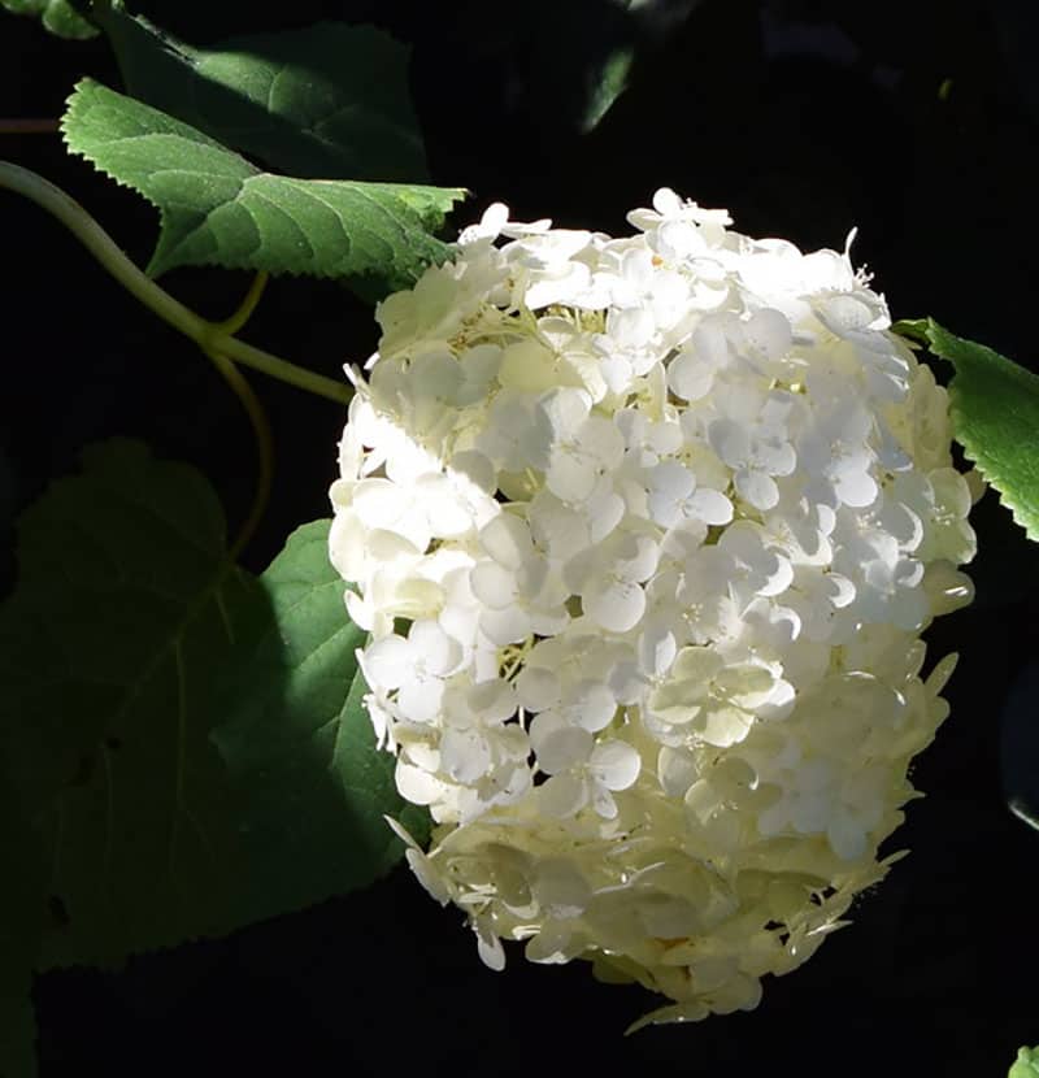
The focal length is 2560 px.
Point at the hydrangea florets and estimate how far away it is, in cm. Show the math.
Position in the image: (648, 586)
Edges: (629, 216), (681, 1015)
Span in pixels = √((681 − 629)² + (1015 − 216)²) = 801 px
Actual span ≈ 15.7 cm
Depth = focal length × actual span ÷ span in pixels = 2560 × 15.7 ÷ 801 = 50.2 cm
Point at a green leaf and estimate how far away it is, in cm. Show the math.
Position in the image: (253, 200)
Edges: (66, 138), (444, 259)
Span in pixels = √((444 − 66)² + (259 − 138)²) = 397 px
Actual span ≈ 8.2 cm
Depth = focal length × actual span ÷ span in pixels = 2560 × 8.2 ÷ 397 = 52.9 cm
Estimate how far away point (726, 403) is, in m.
0.499
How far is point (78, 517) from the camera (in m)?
0.692
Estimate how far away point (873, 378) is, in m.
0.516
